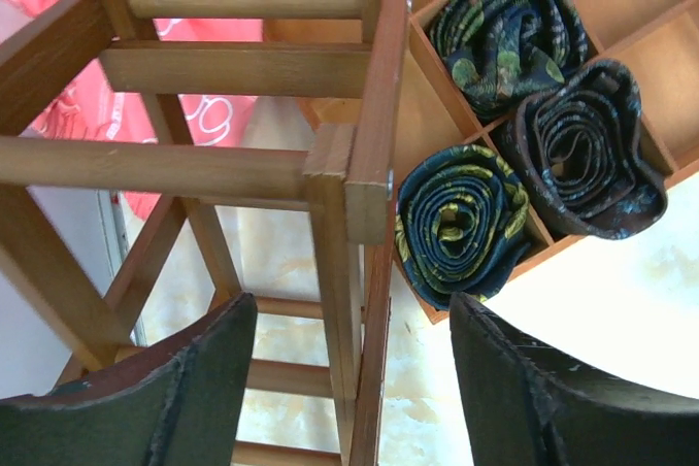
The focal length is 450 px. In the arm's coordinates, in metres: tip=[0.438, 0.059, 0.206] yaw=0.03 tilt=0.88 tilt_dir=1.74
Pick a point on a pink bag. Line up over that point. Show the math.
Pink bag: pixel (97, 113)
Spot straight below the gripper: (351, 305)
Offset right in the picture ≈ -0.194 m
Offset up in the picture ≈ 0.109 m
Picture right, in the arm's axes = (cos(yaw), sin(yaw)) = (cos(0.03), sin(0.03)) = (1.000, 0.030)
Picture up, in the arm's axes = (-sin(yaw), cos(yaw)) = (-0.030, 1.000)
Move = offset right × picture right + offset up × picture up = -0.194 × (1.000, 0.030) + 0.109 × (-0.030, 1.000) = (-0.197, 0.103) m
New position = tip + move = (0.438, 0.059) + (-0.197, 0.103) = (0.241, 0.162) m
Distance to move = √((-0.197)² + 0.103²) = 0.222 m
Lined up before the move (within 0.02 m)? 0.222 ≥ 0.02, so no
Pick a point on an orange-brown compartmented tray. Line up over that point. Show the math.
Orange-brown compartmented tray: pixel (698, 46)
Spot straight below the gripper: (351, 305)
Offset right in the picture ≈ 0.205 m
Offset up in the picture ≈ 0.155 m
Picture right, in the arm's axes = (cos(yaw), sin(yaw)) = (cos(0.03), sin(0.03)) = (1.000, 0.030)
Picture up, in the arm's axes = (-sin(yaw), cos(yaw)) = (-0.030, 1.000)
Move = offset right × picture right + offset up × picture up = 0.205 × (1.000, 0.030) + 0.155 × (-0.030, 1.000) = (0.200, 0.161) m
New position = tip + move = (0.438, 0.059) + (0.200, 0.161) = (0.638, 0.220) m
Distance to move = √(0.200² + 0.161²) = 0.257 m
Lined up before the move (within 0.02 m)? 0.257 ≥ 0.02, so no
